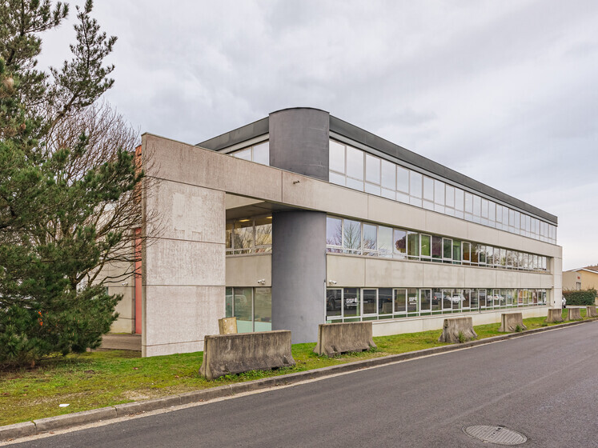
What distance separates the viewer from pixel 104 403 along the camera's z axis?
24.1 ft

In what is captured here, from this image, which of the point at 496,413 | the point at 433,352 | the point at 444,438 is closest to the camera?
the point at 444,438

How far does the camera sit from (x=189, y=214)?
43.2 feet

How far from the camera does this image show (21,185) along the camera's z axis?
8.34m

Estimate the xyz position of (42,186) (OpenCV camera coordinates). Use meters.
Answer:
(-4.83, -0.70, 8.61)

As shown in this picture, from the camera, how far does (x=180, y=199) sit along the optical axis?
13.0 meters

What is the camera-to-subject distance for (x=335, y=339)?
12821 millimetres

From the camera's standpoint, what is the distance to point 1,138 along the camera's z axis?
9.76 meters

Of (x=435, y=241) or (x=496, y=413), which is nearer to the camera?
(x=496, y=413)

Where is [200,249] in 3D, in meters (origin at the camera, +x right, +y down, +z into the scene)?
(-2.88, 0.74, 13.36)

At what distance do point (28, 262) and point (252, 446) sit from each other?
597 cm

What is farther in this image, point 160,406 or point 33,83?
point 33,83

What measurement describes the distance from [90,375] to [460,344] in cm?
1201

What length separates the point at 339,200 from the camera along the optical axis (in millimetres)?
17964

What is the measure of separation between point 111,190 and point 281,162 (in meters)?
7.78

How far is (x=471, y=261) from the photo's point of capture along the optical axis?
27419 millimetres

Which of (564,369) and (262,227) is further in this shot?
(262,227)

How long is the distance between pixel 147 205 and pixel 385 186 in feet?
38.0

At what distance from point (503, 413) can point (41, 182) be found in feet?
29.7

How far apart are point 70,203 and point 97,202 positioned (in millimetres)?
826

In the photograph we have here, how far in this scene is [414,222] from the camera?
22.1 metres

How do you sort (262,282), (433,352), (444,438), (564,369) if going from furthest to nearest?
(262,282) → (433,352) → (564,369) → (444,438)

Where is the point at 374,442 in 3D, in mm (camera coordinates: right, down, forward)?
(971, 2808, 5855)
